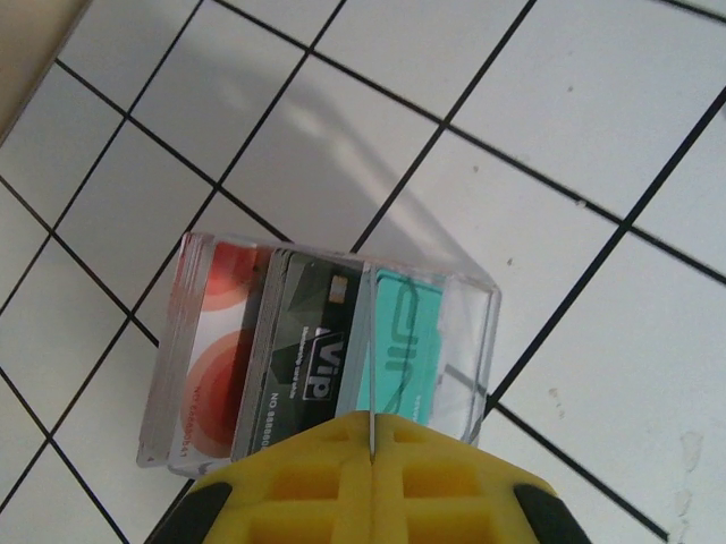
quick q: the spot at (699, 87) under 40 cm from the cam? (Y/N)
Y
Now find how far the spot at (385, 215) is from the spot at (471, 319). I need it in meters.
0.070 m
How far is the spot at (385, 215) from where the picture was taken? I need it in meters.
0.237 m
